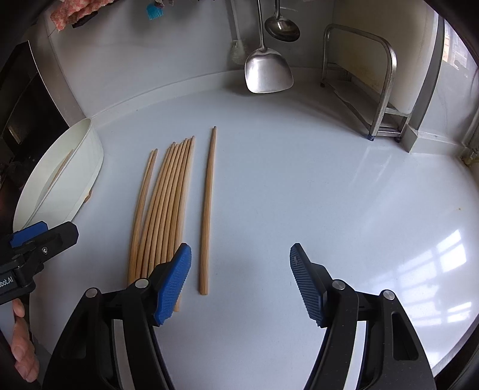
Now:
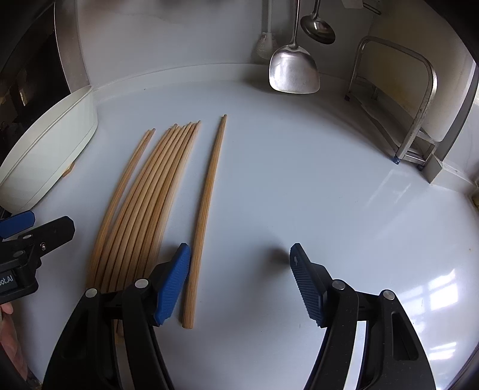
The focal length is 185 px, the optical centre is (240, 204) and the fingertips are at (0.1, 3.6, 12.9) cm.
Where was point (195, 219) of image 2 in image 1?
[200, 224]
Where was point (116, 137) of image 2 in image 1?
[125, 161]
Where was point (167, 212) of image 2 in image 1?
[182, 220]
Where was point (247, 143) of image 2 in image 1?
[235, 149]
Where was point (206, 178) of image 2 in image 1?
[205, 185]
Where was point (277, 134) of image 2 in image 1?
[259, 135]
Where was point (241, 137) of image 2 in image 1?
[230, 144]
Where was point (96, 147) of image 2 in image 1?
[108, 173]
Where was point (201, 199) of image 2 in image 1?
[203, 205]
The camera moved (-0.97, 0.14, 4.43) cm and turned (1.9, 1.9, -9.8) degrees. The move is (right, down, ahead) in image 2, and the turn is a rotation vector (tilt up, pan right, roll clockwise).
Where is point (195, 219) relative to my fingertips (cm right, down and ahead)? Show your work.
Same point in image 1: (200, 224)
Lens distortion: small
Corrected for the turn = (200, 224) rotated by (-1.9, -1.9, 9.8) degrees = (190, 223)
Disparity in x = 190 − 195 = -5 px, too small to triangulate
Estimated depth ≈ 13.9 cm
Right of the camera = (x − centre x) × depth ÷ focal length = (195 − 240) × 13.9 ÷ 185 = -3.4 cm
Down from the camera = (y − centre y) × depth ÷ focal length = (219 − 204) × 13.9 ÷ 185 = 1.1 cm
Offset = (right, down, depth) − fingertips = (-3.4, 1.1, 13.9) − (0.1, 3.6, 12.9) = (-3.5, -2.5, 1.0) cm
Between the fingers? no
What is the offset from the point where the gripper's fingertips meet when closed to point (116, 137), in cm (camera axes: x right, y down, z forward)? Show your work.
Same point in image 1: (125, 161)
Lens distortion: too large to triangulate
Estimated depth ≈ 21.4 cm
Right of the camera ≈ -18.3 cm
Down from the camera ≈ -9.9 cm
Offset = (right, down, depth) − fingertips = (-18.3, -9.9, 21.4) − (0.1, 3.6, 12.9) = (-18.4, -13.5, 8.5) cm
Between the fingers? no
